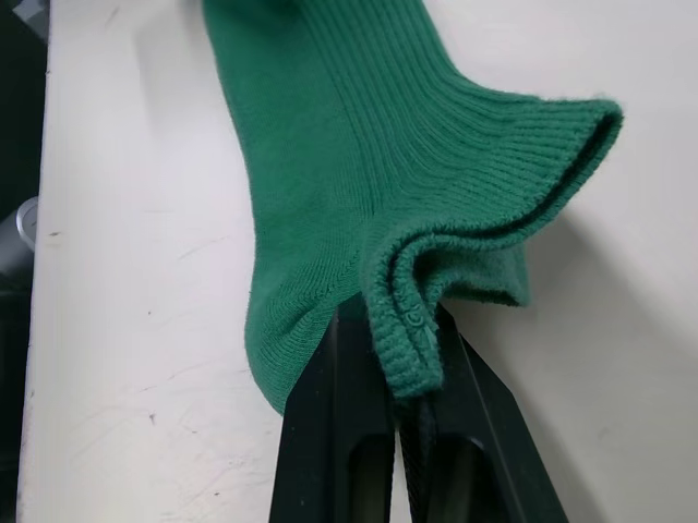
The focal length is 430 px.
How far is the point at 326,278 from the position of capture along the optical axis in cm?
11.3

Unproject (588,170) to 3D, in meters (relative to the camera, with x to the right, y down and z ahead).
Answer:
(0.036, -0.013, 0.062)

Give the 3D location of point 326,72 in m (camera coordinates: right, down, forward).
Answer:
(-0.007, -0.065, 0.148)

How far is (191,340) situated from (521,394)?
10.5 centimetres

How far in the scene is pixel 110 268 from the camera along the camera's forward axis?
16.9cm

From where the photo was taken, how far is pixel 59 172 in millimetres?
202

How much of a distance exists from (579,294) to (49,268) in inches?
7.88

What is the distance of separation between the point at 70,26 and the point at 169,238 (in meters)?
0.185

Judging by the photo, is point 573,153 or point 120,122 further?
point 120,122

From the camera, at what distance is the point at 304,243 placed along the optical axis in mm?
123

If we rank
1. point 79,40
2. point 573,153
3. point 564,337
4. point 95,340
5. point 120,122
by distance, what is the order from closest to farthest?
point 573,153 < point 564,337 < point 95,340 < point 120,122 < point 79,40

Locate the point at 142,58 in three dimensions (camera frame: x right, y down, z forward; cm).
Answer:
(-10.4, -10.3, 21.5)

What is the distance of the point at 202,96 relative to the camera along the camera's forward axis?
0.614 ft

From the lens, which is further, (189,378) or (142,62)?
(142,62)

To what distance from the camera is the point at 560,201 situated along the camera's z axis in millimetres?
65

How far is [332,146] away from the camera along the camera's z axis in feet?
0.442

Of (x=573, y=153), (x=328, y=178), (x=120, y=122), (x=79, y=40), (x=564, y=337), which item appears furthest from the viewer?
(x=79, y=40)

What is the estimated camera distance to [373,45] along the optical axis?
0.142 meters

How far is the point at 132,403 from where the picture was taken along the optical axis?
0.145 metres

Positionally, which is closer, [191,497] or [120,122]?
[191,497]

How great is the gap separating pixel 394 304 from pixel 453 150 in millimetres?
62

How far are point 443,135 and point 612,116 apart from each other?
5.6 centimetres

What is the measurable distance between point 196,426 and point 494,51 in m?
0.156
